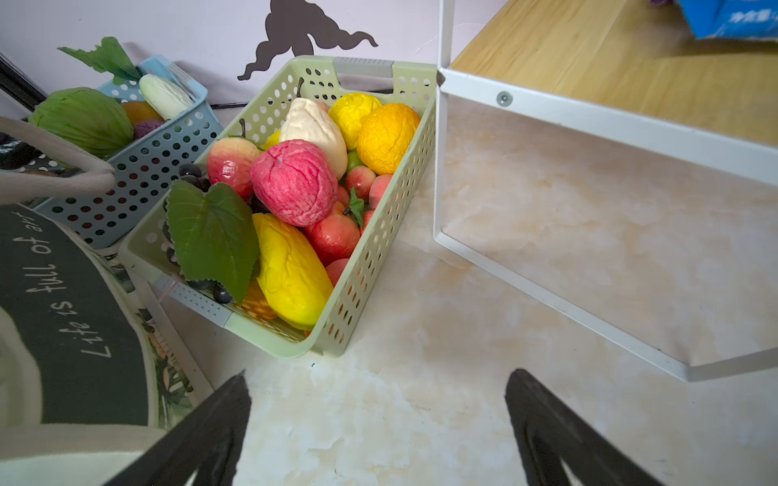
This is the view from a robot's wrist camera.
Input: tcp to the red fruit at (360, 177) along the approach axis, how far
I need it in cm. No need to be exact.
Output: approx. 22 cm
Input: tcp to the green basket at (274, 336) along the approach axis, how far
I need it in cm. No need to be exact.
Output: approx. 6 cm
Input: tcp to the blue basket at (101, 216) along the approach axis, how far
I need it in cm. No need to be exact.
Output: approx. 25 cm
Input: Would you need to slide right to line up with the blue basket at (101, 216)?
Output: no
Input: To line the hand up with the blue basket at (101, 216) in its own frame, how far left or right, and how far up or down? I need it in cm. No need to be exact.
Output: left by 34 cm and down by 5 cm
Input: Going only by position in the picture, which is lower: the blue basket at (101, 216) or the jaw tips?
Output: the jaw tips
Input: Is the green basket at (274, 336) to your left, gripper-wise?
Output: yes
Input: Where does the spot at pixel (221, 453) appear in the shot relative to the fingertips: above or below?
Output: below
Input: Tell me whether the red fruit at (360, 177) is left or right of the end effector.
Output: left
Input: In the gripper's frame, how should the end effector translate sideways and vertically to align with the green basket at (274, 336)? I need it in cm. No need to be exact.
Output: left by 6 cm and down by 5 cm
